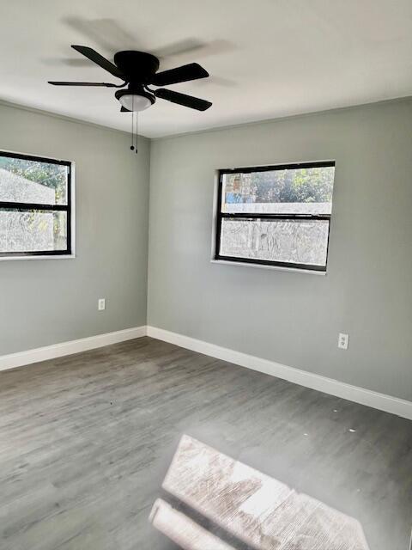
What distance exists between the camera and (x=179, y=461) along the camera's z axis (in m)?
2.25

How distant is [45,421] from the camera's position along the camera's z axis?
262cm

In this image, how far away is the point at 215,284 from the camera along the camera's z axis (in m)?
4.02

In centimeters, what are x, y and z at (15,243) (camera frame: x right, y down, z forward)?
(-174, -29, 350)

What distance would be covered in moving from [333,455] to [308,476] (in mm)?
299

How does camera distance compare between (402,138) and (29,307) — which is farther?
(29,307)

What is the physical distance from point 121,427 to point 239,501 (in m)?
0.99

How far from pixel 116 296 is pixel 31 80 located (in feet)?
7.63

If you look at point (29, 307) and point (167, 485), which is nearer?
point (167, 485)

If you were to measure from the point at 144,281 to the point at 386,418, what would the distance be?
2.93 m

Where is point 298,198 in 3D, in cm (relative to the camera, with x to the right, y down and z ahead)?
(82, -69, 343)

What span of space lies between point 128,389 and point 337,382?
5.73ft

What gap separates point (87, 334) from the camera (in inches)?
163

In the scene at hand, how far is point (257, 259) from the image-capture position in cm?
373

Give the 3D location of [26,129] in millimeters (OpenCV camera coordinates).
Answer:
(-1599, -1294, 3412)

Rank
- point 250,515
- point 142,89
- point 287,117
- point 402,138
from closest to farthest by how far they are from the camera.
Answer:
point 250,515
point 142,89
point 402,138
point 287,117

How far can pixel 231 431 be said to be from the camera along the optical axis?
8.52 feet

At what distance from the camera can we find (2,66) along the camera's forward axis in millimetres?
2469

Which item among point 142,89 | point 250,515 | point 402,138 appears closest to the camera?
point 250,515

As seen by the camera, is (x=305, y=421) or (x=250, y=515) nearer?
(x=250, y=515)

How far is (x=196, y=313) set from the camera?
13.8 ft

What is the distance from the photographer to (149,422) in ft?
8.78

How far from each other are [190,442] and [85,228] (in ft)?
8.04
